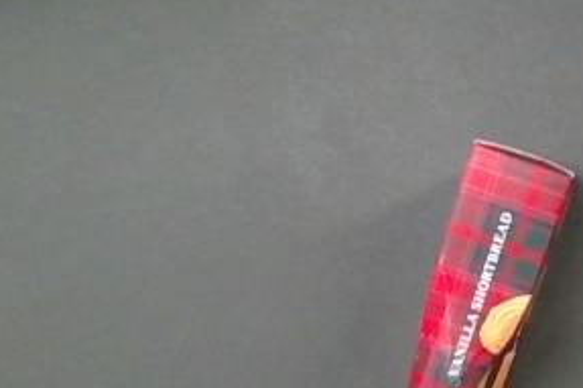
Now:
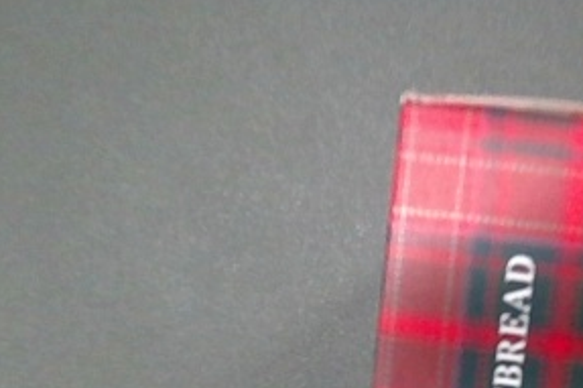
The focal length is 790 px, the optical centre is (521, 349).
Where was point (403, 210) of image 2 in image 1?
[465, 185]
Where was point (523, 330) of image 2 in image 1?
[502, 241]
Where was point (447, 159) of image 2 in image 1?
[487, 169]
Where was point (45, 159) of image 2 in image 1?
[253, 86]
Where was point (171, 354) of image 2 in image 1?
[304, 211]
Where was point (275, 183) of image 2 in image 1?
[381, 130]
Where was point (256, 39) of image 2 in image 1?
[387, 47]
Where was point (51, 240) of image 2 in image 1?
[248, 132]
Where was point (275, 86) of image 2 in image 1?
[392, 76]
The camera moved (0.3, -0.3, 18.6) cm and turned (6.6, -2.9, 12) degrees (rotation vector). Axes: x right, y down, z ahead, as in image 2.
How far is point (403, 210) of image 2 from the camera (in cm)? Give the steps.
Match in image 1: (465, 185)
Lens distortion: small
With the camera's turn undone = (465, 185) rotated by (-6.6, 2.9, -12) degrees = (483, 289)
Shift in x = 483 - 403 = 80 px
Pixels from centre = 483 - 521 = -38 px
Depth = (focal length × move right - pixels from centre × move ahead) / shift = (790 × 0.3 - (-38) × 18.6) / 80 = (237 - (-706.8)) / 80 = 943.8 / 80 = 11.8 cm
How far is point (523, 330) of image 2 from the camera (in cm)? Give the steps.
Match in image 1: (502, 241)
Lens distortion: small
With the camera's turn undone = (502, 241) rotated by (-6.6, 2.9, -12) degrees = (529, 334)
Shift in x = 529 - 523 = 6 px, too small to triangulate
Depth by eye ≈ 11.6 cm
